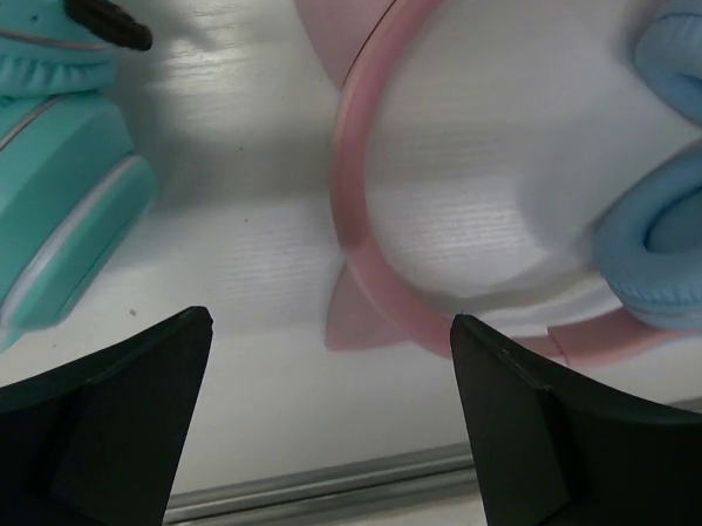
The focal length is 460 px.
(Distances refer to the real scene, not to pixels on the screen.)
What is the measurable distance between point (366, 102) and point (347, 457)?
19.6 cm

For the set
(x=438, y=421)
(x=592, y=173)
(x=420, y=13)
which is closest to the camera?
(x=420, y=13)

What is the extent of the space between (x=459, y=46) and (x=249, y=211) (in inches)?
4.26

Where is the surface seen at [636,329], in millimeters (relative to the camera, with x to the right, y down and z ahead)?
(125, 29, 201)

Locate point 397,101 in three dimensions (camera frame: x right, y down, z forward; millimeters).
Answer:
(19, -65, 187)

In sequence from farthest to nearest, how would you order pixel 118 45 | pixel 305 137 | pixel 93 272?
pixel 305 137, pixel 93 272, pixel 118 45

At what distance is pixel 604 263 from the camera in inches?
7.92

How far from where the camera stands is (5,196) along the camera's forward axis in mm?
110

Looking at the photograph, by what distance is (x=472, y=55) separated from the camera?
0.603ft

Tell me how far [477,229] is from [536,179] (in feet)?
0.111

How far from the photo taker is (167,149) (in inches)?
7.14

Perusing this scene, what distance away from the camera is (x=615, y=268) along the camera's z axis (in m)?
0.193

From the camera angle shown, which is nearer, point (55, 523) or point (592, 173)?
point (55, 523)

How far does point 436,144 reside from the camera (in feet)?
0.645

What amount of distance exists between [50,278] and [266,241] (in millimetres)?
92

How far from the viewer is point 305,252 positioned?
20.8 cm

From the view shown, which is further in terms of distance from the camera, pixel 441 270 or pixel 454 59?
pixel 441 270

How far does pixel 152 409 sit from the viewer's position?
11.0 cm

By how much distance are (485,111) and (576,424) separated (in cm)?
15.4

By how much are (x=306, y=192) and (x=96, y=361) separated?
0.380 feet

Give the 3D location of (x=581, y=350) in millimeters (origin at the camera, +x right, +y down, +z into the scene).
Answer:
(104, 40, 206)

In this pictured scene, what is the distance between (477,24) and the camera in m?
0.179

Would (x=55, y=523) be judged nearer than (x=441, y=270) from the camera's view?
Yes
